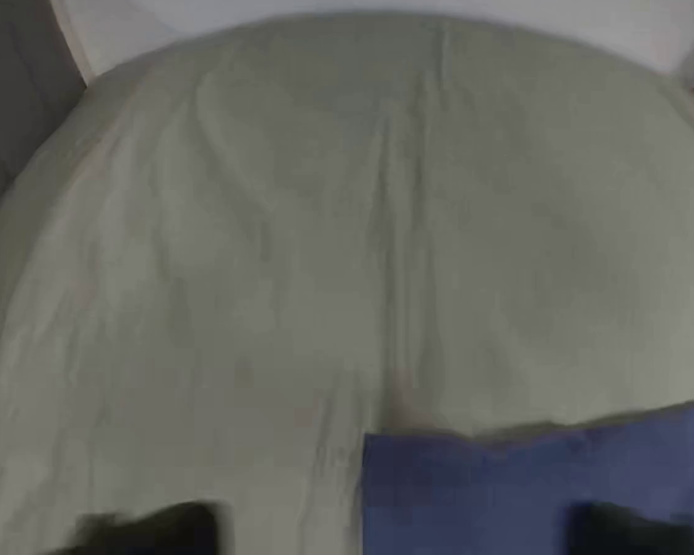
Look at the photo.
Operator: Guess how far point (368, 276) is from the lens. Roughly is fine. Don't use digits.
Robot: two hundred eighteen millimetres
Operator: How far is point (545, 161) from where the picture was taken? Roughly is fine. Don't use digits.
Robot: two hundred seventy-nine millimetres
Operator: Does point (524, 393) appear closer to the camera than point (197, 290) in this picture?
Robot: yep
